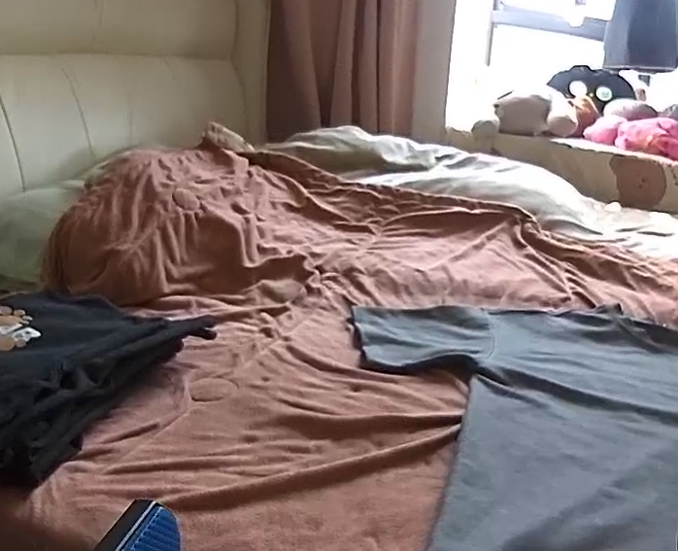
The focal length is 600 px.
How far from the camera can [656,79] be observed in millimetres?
2352

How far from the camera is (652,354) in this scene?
83.0 centimetres

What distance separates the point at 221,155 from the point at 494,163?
860 millimetres

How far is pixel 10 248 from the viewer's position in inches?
37.18

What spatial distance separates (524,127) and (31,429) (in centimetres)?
199.0

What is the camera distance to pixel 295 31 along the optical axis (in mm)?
2177

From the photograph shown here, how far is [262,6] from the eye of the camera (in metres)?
2.208

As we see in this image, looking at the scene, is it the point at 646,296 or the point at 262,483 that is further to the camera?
the point at 646,296

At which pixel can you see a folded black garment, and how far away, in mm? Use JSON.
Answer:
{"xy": [22, 383], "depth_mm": 529}

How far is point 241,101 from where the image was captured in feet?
7.350

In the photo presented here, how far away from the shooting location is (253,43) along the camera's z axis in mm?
2222

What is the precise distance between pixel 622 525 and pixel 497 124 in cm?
185.3

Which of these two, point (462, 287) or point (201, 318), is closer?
point (201, 318)

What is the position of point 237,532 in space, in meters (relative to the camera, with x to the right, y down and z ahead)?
(-0.086, 0.202, 0.444)

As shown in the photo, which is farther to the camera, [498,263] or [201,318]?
[498,263]

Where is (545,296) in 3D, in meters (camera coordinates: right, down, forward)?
(0.368, 0.036, 1.026)

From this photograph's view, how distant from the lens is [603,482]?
1.685 feet

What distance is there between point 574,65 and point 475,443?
2612mm
